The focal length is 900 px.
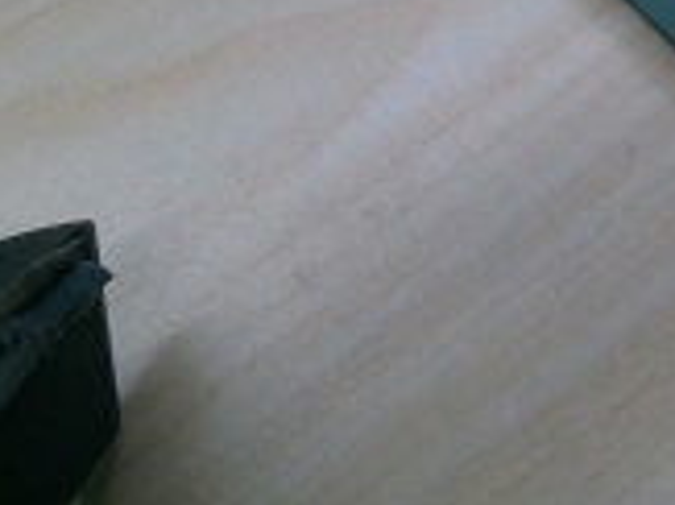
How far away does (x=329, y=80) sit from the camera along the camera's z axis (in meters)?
0.12

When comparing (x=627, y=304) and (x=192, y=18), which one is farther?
(x=192, y=18)

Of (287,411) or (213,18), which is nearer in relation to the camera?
(287,411)

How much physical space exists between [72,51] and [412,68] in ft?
0.15

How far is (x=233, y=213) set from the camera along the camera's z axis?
11.3 centimetres

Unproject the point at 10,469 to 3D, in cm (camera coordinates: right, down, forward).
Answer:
(-2.5, 1.7, 7.5)

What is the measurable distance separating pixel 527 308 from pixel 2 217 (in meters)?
0.07

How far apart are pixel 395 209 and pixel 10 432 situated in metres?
0.05

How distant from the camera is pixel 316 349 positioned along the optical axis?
10.6cm

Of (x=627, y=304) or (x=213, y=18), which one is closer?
(x=627, y=304)

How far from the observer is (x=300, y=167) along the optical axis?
0.11 metres

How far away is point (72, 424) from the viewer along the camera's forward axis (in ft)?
0.28

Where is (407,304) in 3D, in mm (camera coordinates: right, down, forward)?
(9, 6, 106)

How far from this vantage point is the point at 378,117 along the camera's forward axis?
11.5 cm

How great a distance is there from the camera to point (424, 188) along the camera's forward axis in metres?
0.11

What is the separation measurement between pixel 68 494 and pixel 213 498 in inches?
0.78

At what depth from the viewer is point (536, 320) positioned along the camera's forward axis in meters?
0.10

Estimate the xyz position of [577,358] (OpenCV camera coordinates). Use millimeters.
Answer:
(27, 12, 100)

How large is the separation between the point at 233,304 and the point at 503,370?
0.107ft

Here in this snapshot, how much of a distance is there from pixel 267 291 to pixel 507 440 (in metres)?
0.03

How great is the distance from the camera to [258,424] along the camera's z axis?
10.4 centimetres
